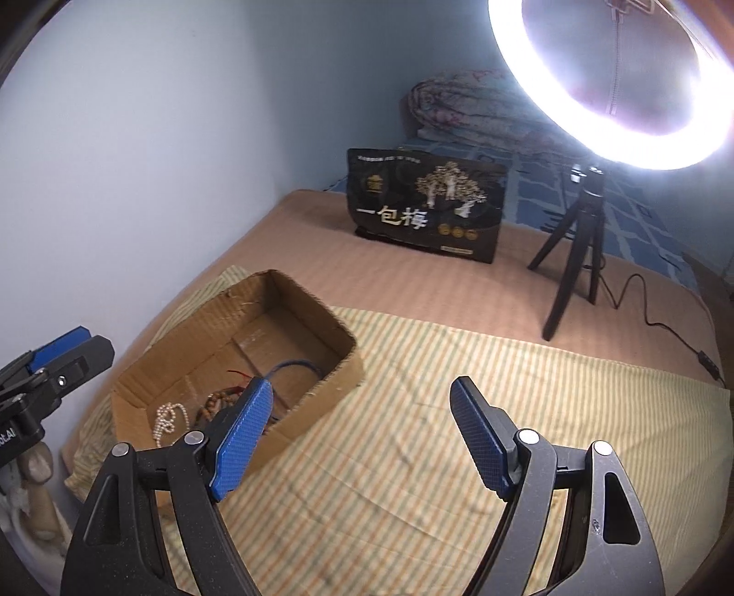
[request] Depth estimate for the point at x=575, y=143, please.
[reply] approx. 0.641 m
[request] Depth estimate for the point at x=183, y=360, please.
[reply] approx. 0.286 m
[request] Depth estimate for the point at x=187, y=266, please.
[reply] approx. 0.430 m
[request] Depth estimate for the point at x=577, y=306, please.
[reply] approx. 0.303 m
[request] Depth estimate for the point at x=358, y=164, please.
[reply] approx. 0.382 m
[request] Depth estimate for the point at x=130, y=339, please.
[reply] approx. 0.355 m
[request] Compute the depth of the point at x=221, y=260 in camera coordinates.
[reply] approx. 0.464 m
